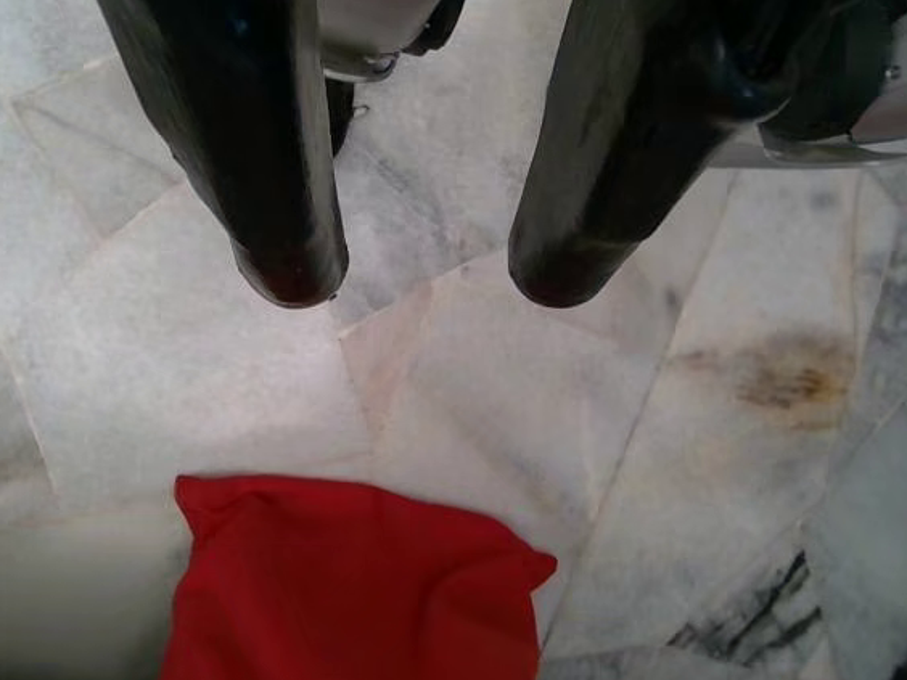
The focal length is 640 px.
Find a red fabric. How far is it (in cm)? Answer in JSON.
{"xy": [330, 597], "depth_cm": 49.3}
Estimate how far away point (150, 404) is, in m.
0.597
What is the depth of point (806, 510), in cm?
77.3
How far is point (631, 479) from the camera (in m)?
0.713
